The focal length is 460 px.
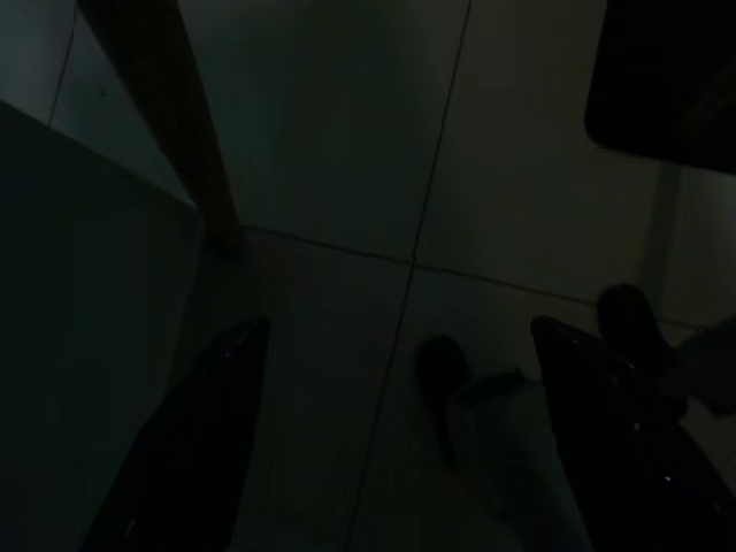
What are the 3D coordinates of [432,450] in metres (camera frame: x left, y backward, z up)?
(-0.085, -0.619, -0.232)

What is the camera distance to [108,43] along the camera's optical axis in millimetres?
238

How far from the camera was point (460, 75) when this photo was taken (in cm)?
65.9

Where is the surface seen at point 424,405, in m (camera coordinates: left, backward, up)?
(-0.075, -0.624, -0.173)

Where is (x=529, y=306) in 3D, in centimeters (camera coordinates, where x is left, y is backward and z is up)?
(-21.9, -63.3, -4.0)

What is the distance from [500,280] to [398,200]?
0.586 ft

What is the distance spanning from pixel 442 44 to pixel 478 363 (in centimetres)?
45.6

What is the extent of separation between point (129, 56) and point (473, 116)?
0.51 metres

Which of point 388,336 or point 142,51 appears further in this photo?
point 388,336

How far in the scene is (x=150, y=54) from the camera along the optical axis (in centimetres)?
24.9

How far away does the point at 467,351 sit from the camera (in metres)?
0.63

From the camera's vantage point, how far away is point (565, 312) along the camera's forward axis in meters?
0.63

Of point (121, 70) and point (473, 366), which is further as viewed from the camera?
point (473, 366)

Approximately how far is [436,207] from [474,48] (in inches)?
9.43

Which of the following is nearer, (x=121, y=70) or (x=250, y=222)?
(x=121, y=70)

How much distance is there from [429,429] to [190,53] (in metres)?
0.52

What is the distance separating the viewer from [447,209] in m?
0.64

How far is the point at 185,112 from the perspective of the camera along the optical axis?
306mm

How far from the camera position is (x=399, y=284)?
637 millimetres

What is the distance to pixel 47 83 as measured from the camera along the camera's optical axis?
0.67m

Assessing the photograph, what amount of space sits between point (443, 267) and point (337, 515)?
361 mm
